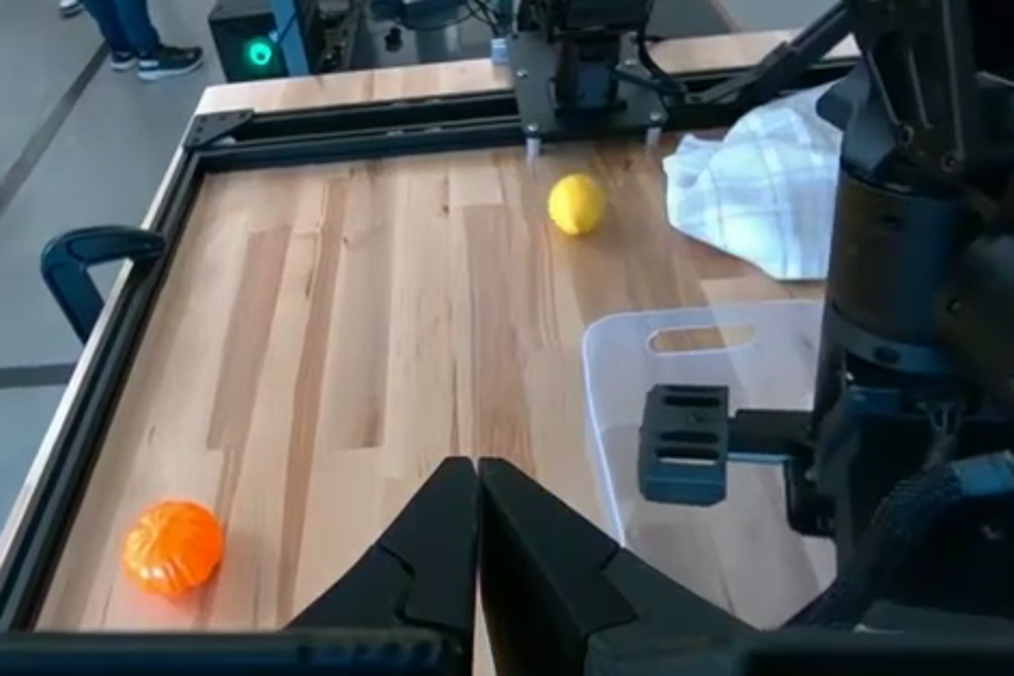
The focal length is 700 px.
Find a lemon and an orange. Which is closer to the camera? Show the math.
Lemon: at (578, 194), depth ≈ 53.0 cm
Orange: at (175, 541), depth ≈ 36.2 cm
Comparison: 36.2 < 53.0
Closer to the camera: orange
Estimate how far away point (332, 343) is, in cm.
49.5
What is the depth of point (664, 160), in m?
0.588
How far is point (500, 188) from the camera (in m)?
0.600
